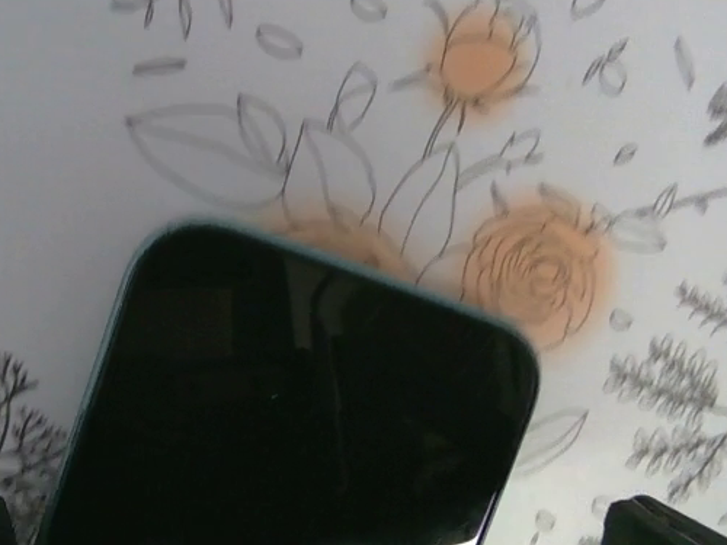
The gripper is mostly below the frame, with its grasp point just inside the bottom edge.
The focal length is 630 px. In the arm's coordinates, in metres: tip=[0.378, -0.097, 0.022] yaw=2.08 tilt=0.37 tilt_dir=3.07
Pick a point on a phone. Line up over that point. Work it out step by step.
Phone: pixel (310, 398)
Spot straight below the gripper: (298, 503)
Gap right in the picture: about 0.002 m
Gap up in the picture: about 0.018 m
Picture right, in the arm's axes = (cos(yaw), sin(yaw)) = (cos(2.08), sin(2.08)) = (-0.487, 0.873)
Picture up, in the arm's axes = (-sin(yaw), cos(yaw)) = (-0.873, -0.487)
Move = gap right * picture right + gap up * picture up = 0.002 * (-0.487, 0.873) + 0.018 * (-0.873, -0.487) = (-0.017, -0.007) m
Goal = tip + move = (0.378, -0.097) + (-0.017, -0.007) = (0.361, -0.104) m
Length of the move = sqrt((-0.017)^2 + (-0.007)^2) = 0.018 m
Lined up to begin with (within 0.02 m)? 0.018 < 0.02, so yes
